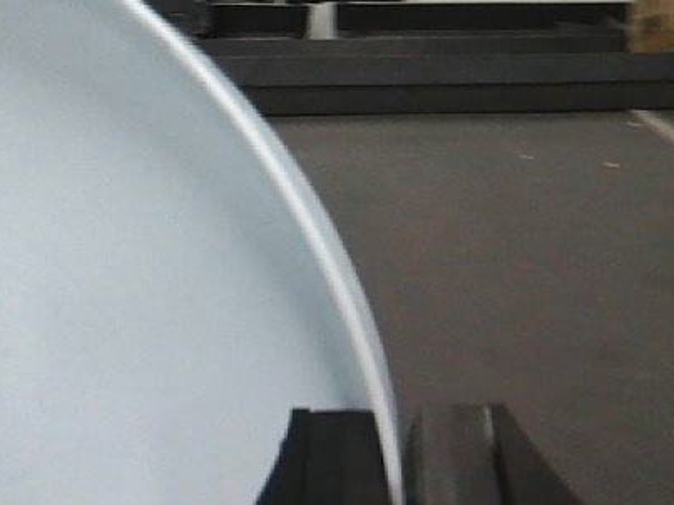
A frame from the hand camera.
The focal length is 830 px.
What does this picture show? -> A large, pale, round-edged object that looks like a plate fills the left side, in front of a dark brownish-grey surface, with dark gripper fingers at the bottom.
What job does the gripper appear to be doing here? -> It seems to be holding or handling a pale, plate-like object by its rim.
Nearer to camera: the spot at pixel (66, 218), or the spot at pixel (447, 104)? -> the spot at pixel (66, 218)
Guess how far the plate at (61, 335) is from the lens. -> 170 mm
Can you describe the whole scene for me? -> A pale, smooth object with a curved rim, probably a plate, takes up much of the left side, and its edge passes between dark gripper fingers at the bottom. Behind it is a mostly bare, dark brownish-grey surface with a couple of small light specks toward the upper right. Dark horizontal bars or ledges run along the top, with part of a tan object in the upper right corner.
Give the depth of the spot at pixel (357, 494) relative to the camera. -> 93 mm
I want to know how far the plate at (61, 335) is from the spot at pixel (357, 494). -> 96 mm
